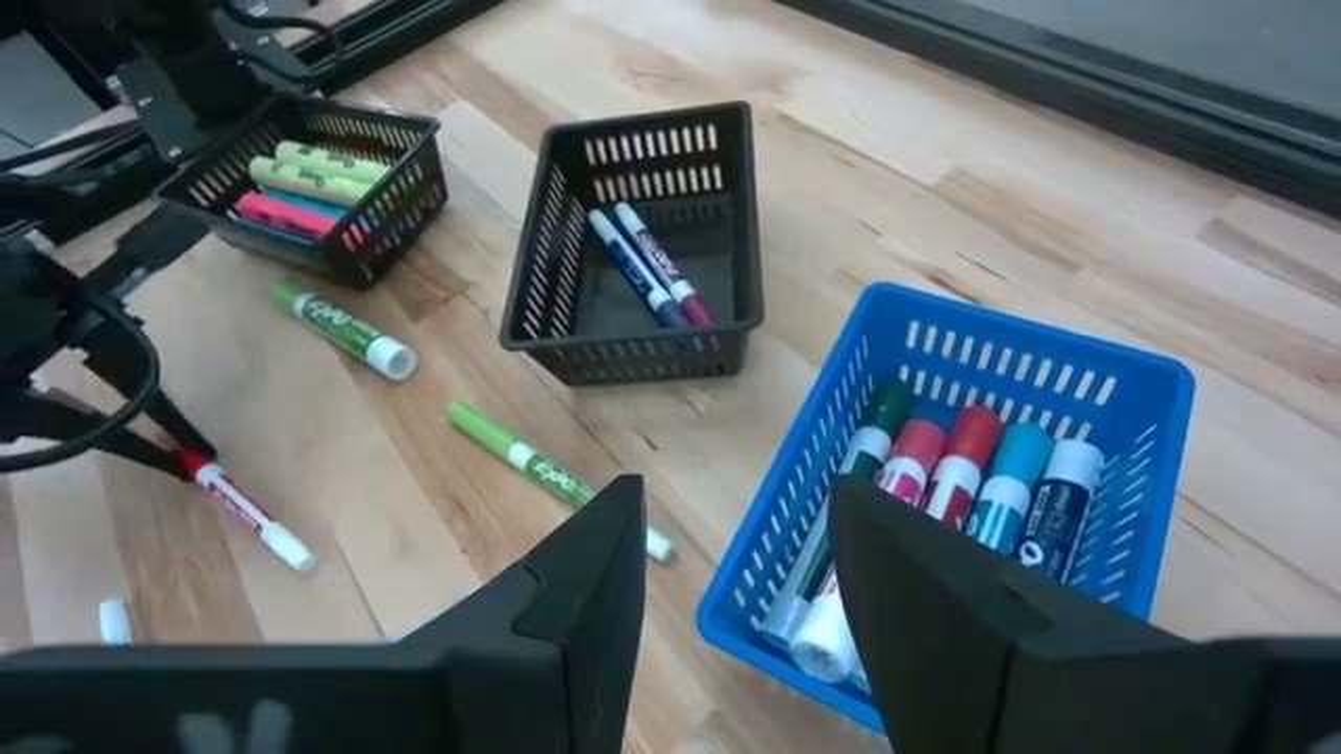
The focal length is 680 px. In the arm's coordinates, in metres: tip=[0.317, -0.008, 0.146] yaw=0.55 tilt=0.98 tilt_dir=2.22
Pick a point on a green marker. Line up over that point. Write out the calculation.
Green marker: pixel (472, 422)
Spot straight below the gripper: (769, 658)
Error right in the image: about -0.133 m
Error up in the image: about 0.122 m
Image right, in the arm's axes = (cos(yaw), sin(yaw)) = (cos(0.55), sin(0.55)) = (0.853, 0.523)
Image up, in the arm's axes = (-sin(yaw), cos(yaw)) = (-0.523, 0.853)
Move = error right * image right + error up * image up = -0.133 * (0.853, 0.523) + 0.122 * (-0.523, 0.853) = (-0.177, 0.035) m
Goal = tip + move = (0.317, -0.008) + (-0.177, 0.035) = (0.140, 0.027) m
Length of the move = sqrt((-0.177)^2 + 0.035^2) = 0.180 m
Lined up already (within 0.02 m)? 0.180 >= 0.02, so no
